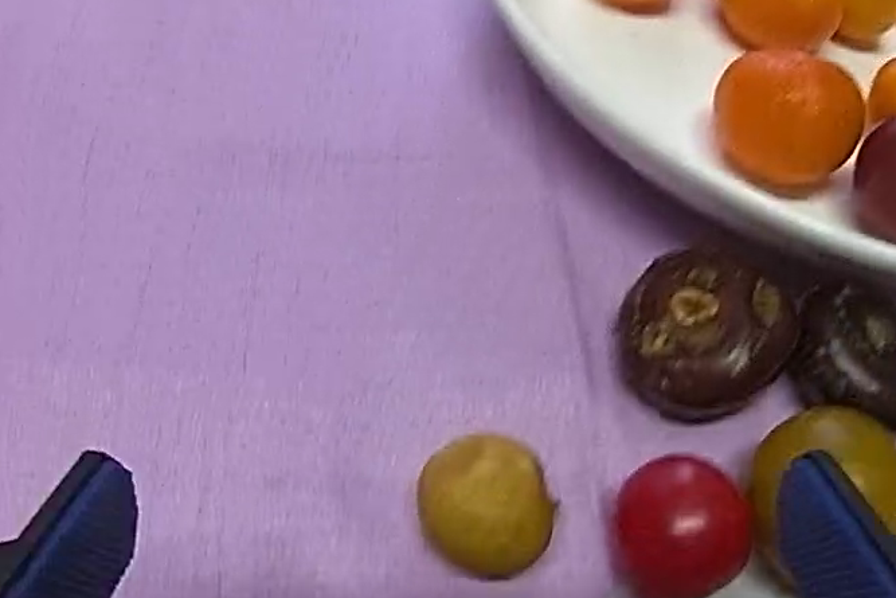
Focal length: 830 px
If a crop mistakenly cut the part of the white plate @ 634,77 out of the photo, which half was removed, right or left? right
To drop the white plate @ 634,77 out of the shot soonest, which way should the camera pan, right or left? left
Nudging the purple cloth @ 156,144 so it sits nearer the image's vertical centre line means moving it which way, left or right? right
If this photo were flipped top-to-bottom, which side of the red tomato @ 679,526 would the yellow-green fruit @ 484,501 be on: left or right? left
